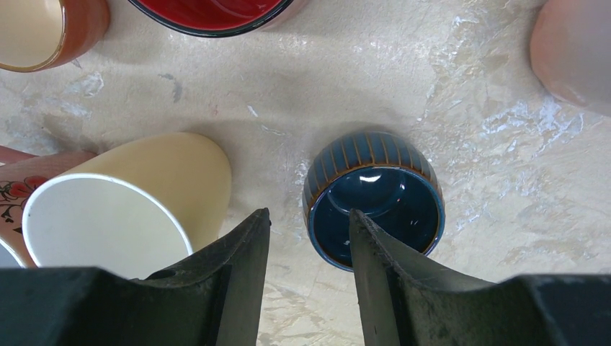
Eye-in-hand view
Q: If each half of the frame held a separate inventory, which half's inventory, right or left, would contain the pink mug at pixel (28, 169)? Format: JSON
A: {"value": "left"}
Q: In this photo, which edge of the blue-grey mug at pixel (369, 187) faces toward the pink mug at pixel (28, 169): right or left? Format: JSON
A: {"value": "left"}
